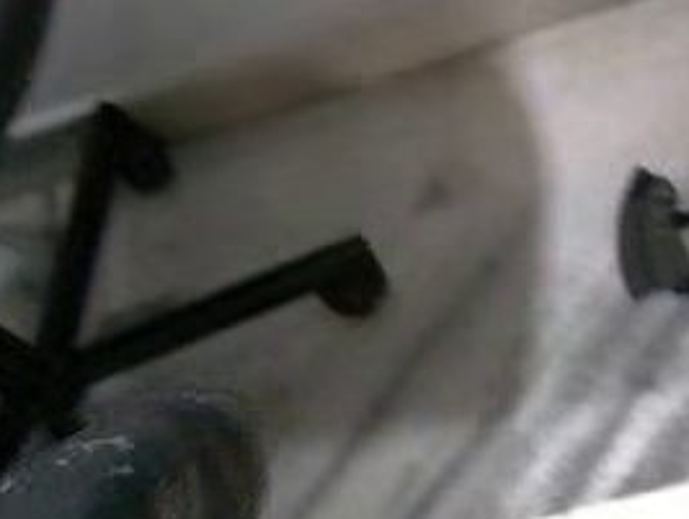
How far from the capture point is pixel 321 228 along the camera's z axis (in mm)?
1020

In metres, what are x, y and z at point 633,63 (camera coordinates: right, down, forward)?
(0.268, -0.183, 0.966)

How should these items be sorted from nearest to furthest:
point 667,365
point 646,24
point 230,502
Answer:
point 230,502, point 667,365, point 646,24

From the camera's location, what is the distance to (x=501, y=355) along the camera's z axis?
0.879m

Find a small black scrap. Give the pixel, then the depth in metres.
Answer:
[661,236], 0.866 metres

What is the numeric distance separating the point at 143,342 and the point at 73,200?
0.595ft

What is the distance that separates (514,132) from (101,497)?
934 millimetres

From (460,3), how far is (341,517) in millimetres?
490

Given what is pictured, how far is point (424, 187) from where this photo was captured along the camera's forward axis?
99.3 cm

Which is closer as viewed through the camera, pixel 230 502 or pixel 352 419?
pixel 230 502

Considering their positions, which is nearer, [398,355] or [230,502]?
[230,502]

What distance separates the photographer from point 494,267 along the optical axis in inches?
36.27

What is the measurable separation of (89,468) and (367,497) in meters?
0.814

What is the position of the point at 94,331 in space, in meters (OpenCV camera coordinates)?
(-0.240, 0.074, 1.075)

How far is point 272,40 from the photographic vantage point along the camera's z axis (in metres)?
1.052

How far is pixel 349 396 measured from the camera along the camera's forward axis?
0.920m

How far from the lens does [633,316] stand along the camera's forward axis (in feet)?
2.774

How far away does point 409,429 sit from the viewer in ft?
2.891
